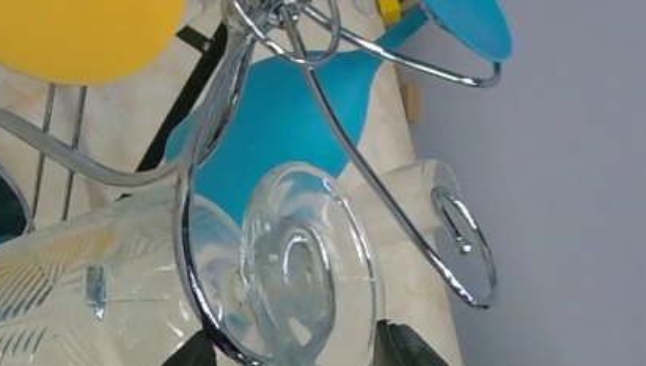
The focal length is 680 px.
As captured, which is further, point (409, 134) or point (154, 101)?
point (409, 134)

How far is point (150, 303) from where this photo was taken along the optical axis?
0.511 ft

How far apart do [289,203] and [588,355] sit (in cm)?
77.2

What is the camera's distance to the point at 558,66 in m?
0.88

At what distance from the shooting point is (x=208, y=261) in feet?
0.47

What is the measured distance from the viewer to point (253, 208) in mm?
154

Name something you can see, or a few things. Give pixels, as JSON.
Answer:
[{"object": "clear wine glass", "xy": [74, 322]}]

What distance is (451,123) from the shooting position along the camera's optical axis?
97.3 centimetres

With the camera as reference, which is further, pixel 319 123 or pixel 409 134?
pixel 409 134

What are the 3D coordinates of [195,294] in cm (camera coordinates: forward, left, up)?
(13.7, 2.6, -2.3)

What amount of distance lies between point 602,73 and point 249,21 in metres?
0.73

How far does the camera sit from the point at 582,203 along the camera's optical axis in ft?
2.78

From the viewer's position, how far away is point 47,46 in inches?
5.04

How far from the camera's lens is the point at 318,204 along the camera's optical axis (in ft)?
0.56

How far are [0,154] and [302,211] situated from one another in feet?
1.25

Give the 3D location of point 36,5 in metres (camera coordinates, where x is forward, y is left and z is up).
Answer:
(0.129, 0.054, 0.033)

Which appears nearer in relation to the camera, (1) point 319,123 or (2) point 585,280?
(1) point 319,123

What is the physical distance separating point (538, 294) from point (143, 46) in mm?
811
